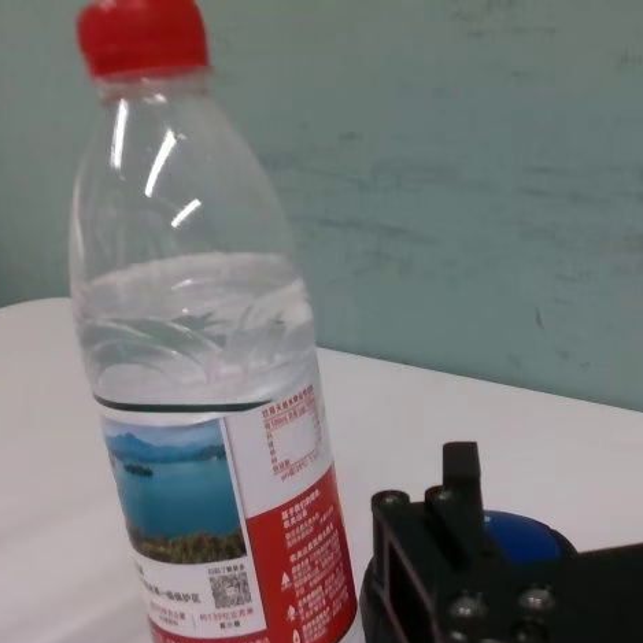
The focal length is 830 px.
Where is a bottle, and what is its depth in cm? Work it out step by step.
Position in the image: (193, 316)
Edges: (81, 350), (311, 315)
Size in the image = √((311 − 81)² + (350 − 315)²) = 233 px
Actual size ≈ 6.2 cm
Distance from the camera = focal length × actual size ÷ size in the image = 830 × 6.2 ÷ 233 = 22.1 cm
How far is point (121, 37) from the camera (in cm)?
20.5
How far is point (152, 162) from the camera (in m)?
0.214
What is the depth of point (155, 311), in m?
0.209
